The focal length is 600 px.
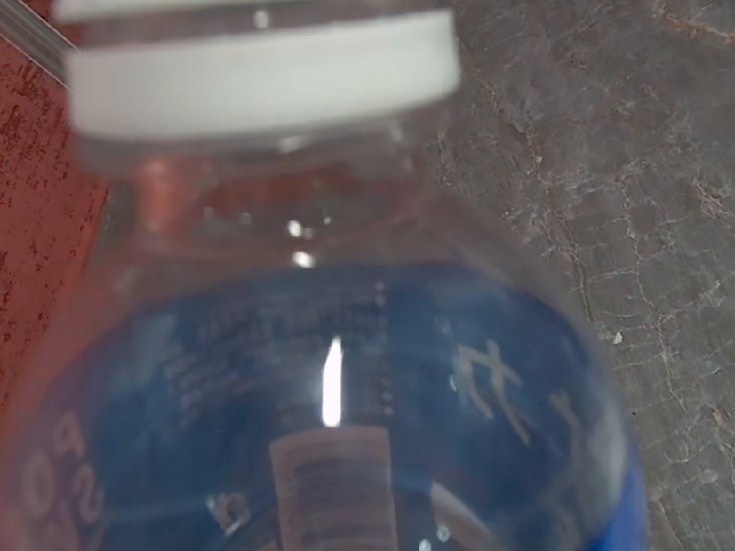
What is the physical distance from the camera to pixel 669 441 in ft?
0.965

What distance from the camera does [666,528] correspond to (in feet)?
0.921

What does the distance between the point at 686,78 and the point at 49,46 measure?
2.252ft

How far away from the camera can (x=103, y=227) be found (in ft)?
2.350

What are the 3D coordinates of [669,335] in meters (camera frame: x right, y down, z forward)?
(0.154, 0.028, 0.313)

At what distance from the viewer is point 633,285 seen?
1.092 feet

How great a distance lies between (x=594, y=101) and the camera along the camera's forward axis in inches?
15.60

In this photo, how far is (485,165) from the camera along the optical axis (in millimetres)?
423

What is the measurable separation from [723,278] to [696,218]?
0.119 ft

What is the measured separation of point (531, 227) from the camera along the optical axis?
1.255 ft

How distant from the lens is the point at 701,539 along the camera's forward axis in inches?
10.74

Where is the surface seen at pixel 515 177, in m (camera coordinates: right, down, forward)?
(0.100, -0.063, 0.405)

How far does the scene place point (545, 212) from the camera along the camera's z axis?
38.1cm

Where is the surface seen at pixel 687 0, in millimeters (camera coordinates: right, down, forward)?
(213, -172, 390)

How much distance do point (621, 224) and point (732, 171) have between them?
62 mm
